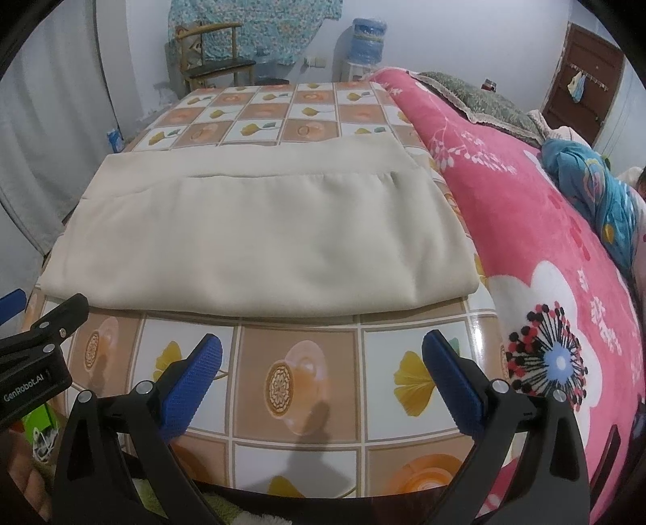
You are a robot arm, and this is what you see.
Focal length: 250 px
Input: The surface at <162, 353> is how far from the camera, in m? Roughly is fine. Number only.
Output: 0.18
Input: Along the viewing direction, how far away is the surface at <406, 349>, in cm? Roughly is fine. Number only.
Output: 19
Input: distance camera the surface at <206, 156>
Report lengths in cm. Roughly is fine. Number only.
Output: 28
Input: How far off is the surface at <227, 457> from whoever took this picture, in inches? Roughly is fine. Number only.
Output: 5
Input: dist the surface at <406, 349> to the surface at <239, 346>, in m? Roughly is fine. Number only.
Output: 0.14
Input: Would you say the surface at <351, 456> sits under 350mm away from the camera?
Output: Yes
